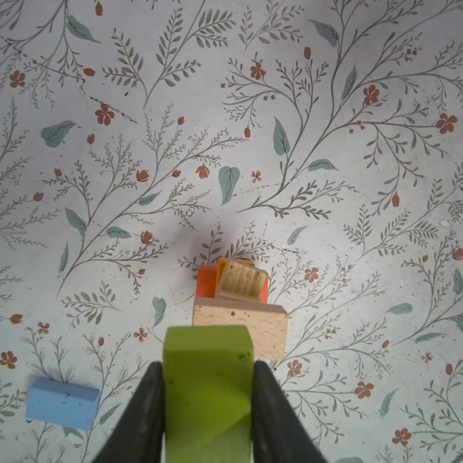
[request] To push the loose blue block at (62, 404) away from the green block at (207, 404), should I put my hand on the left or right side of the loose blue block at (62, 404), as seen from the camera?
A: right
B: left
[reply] A
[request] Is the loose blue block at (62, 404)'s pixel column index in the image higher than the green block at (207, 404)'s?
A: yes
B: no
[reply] B
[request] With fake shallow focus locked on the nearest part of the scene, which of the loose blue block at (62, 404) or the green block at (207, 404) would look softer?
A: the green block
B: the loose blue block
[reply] B
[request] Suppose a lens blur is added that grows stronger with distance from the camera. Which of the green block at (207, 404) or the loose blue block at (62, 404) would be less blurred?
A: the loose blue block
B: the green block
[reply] B
